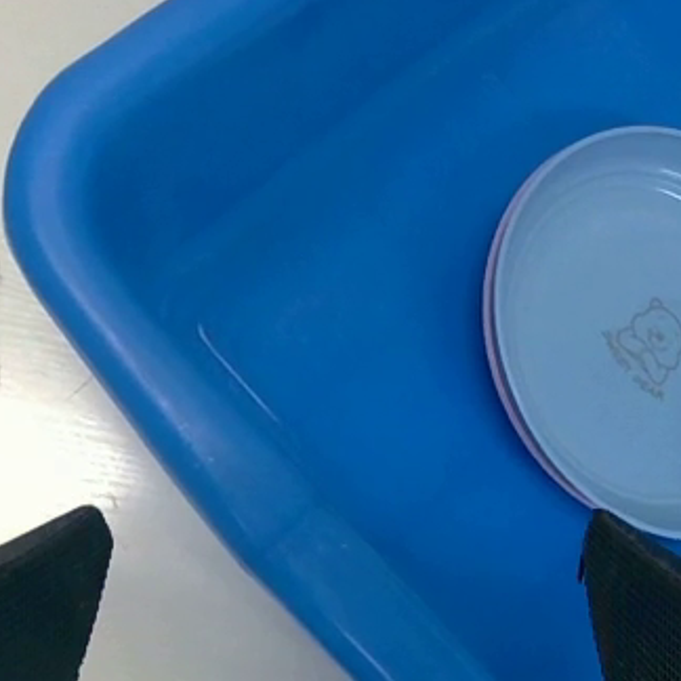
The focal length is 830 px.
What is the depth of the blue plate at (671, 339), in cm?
40.4
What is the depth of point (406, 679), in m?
0.22
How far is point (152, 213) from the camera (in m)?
0.31
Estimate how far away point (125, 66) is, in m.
0.22
